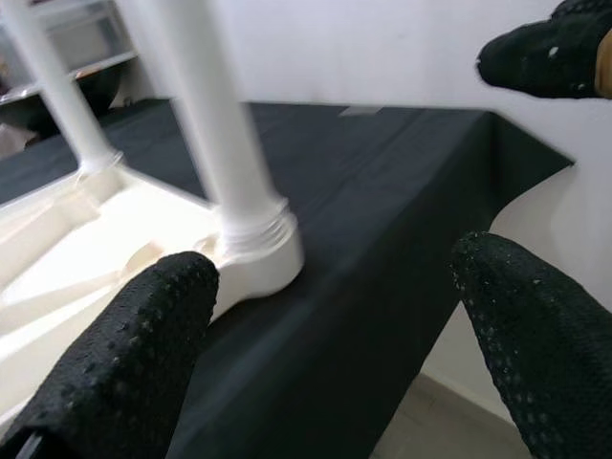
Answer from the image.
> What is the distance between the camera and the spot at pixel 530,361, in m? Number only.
0.069
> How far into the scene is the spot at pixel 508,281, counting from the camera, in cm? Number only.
7.9
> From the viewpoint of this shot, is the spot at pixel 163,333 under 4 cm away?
No.
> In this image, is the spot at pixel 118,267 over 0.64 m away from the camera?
No.
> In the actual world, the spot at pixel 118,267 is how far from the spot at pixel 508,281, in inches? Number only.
9.8
